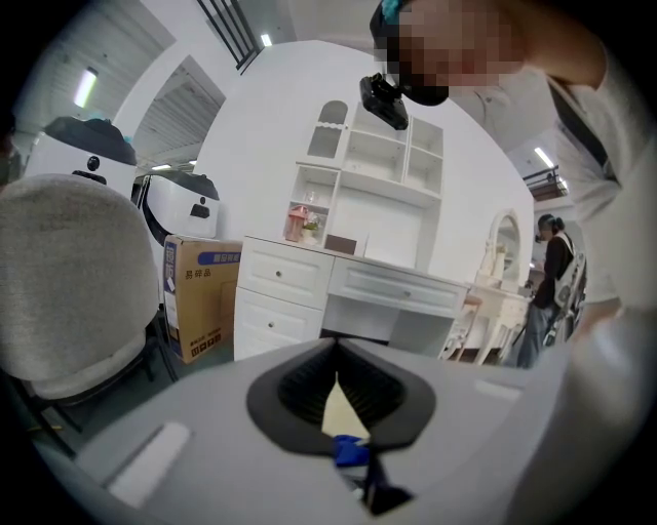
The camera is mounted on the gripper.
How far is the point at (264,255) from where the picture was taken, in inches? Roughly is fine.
23 inches
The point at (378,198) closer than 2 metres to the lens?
yes
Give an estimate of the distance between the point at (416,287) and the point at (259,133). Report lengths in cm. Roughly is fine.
174 centimetres
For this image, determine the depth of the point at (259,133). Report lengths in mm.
1116 millimetres
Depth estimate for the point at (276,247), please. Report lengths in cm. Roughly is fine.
58 centimetres
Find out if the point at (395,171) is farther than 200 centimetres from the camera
no
